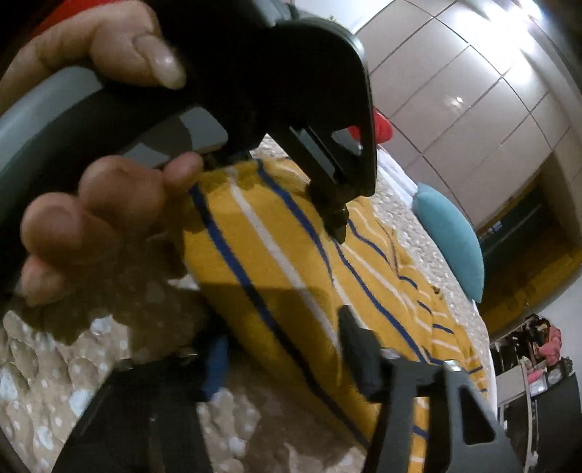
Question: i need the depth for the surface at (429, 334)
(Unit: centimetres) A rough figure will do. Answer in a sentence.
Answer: In this image, the depth of the surface at (429, 334) is roughly 18 centimetres.

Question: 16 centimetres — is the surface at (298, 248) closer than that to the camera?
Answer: Yes.

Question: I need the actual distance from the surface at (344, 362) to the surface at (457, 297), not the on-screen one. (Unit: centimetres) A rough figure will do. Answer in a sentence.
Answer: distance from the surface at (344, 362) to the surface at (457, 297) is roughly 50 centimetres

